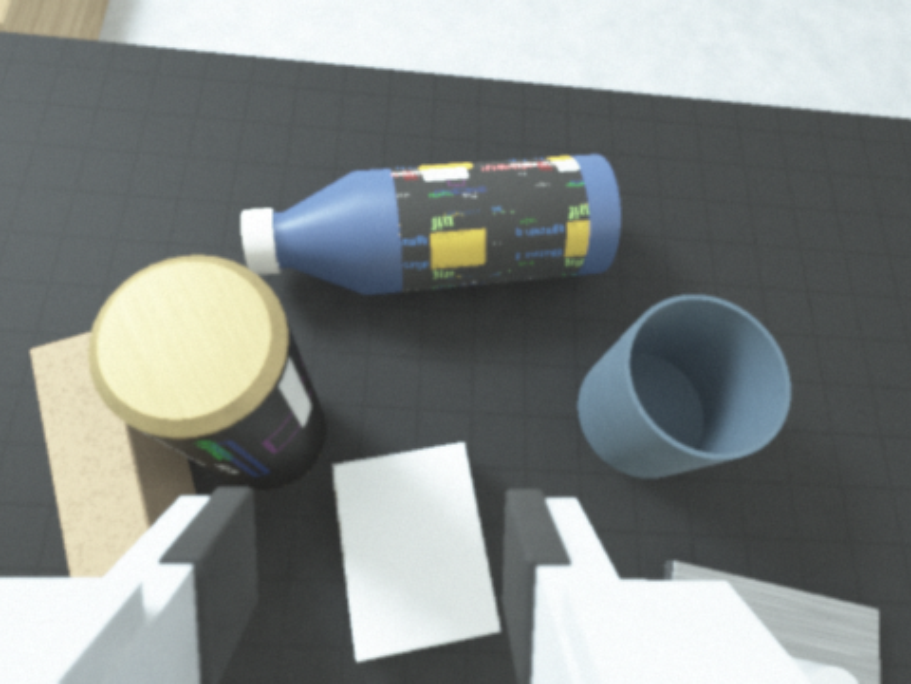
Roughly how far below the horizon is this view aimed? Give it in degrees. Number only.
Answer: 70
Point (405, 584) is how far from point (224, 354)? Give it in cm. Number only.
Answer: 13.5
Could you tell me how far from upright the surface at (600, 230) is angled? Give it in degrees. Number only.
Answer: 46
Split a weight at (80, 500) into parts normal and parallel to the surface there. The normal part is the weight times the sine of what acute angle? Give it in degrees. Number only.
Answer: 90
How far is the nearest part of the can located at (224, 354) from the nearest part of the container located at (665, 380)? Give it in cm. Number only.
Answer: 12.2
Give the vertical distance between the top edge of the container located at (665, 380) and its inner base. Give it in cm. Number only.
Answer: 6.6
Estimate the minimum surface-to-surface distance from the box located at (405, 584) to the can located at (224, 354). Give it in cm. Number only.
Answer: 1.0
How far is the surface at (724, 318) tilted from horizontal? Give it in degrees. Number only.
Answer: 89
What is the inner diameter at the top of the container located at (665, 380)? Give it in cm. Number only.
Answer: 6.4
